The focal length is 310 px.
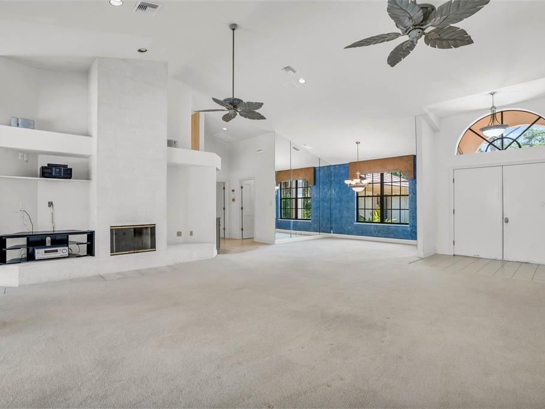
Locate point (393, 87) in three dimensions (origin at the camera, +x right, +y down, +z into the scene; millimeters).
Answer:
(2382, -2307, 6118)

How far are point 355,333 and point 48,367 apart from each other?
2.48 meters

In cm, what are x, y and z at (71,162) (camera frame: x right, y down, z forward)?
(-368, -77, 561)

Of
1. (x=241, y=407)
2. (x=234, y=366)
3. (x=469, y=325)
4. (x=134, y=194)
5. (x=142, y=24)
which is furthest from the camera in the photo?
(x=134, y=194)

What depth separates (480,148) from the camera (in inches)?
279

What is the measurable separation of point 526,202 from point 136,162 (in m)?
7.72

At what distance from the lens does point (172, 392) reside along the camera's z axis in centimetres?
194

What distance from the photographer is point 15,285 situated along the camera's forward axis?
452 cm

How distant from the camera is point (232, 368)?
7.35 ft

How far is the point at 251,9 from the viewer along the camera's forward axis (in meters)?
4.31

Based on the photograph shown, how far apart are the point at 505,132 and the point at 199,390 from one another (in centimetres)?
776

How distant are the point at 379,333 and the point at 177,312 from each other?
2101mm

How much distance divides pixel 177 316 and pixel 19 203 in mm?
3846

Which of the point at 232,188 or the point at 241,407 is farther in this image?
the point at 232,188

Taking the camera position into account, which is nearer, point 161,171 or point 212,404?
point 212,404

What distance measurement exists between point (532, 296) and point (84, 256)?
263 inches

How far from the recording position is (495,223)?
6.76 m

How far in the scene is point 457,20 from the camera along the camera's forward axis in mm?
2764

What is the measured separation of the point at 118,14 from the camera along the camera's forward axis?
406cm

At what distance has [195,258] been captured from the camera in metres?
6.57

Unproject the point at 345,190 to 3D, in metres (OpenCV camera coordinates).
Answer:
(2.64, -0.51, 11.29)

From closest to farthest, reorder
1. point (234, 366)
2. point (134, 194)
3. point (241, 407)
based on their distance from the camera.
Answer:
point (241, 407) < point (234, 366) < point (134, 194)
